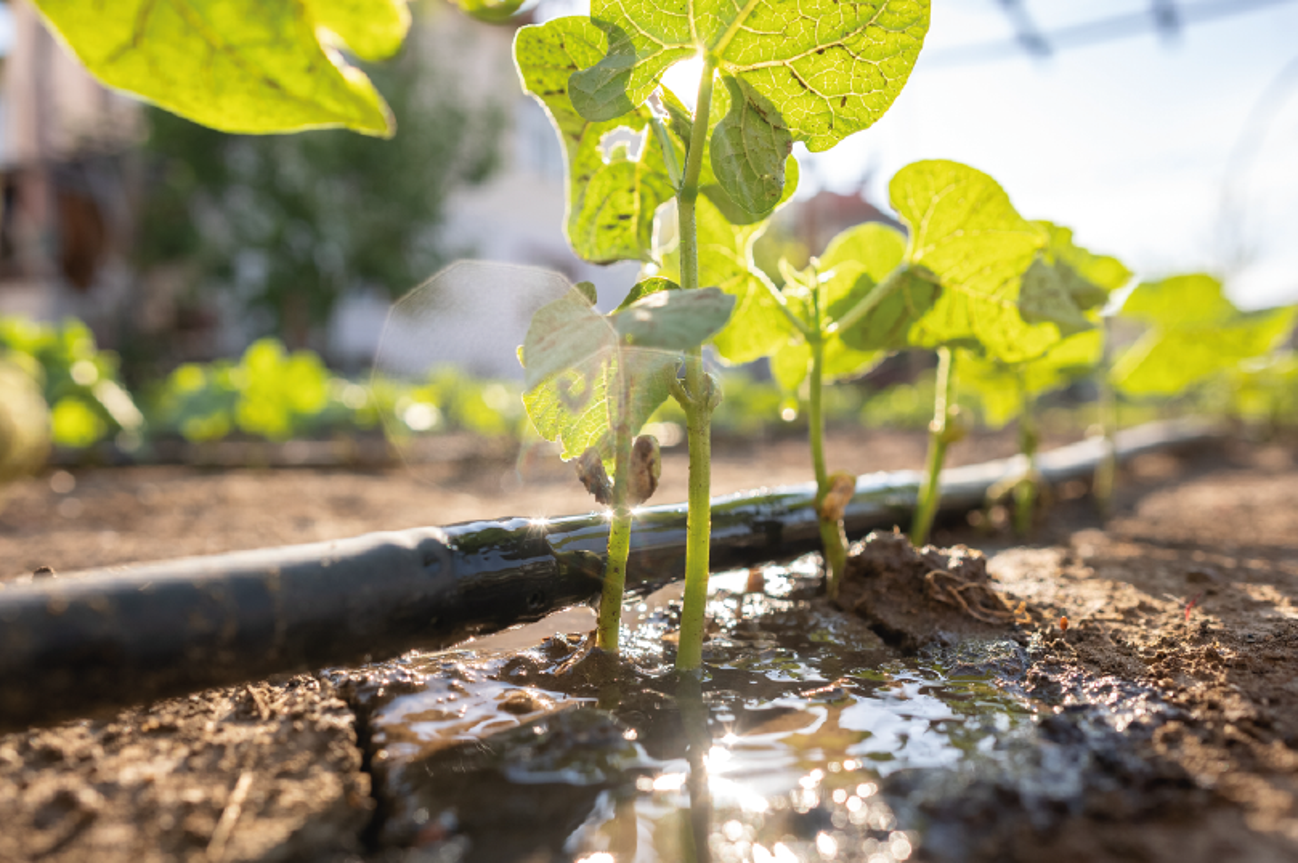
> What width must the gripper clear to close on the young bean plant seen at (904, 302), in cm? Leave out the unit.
7.3
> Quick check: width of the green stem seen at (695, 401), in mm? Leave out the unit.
6
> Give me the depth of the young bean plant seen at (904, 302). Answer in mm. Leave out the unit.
232
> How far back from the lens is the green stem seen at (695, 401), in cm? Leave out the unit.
17.1
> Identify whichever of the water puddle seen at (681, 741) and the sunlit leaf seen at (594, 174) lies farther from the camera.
sunlit leaf
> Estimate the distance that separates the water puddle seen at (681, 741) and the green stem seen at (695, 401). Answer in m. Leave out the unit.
0.064
